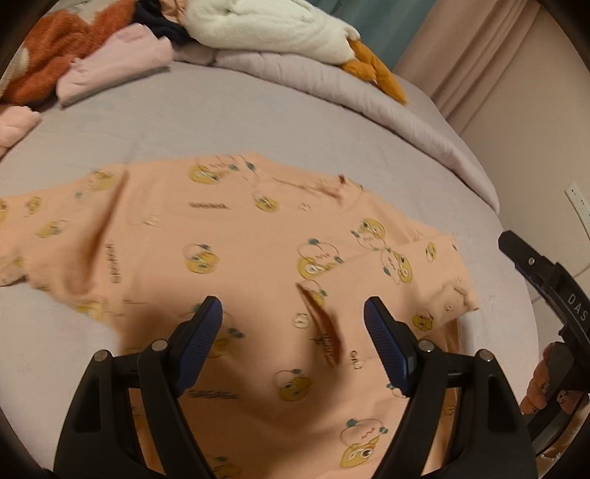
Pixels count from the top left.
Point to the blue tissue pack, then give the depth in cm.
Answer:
no blue tissue pack visible
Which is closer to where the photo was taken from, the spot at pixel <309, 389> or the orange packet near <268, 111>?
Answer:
orange packet not found
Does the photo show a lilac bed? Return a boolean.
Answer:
true
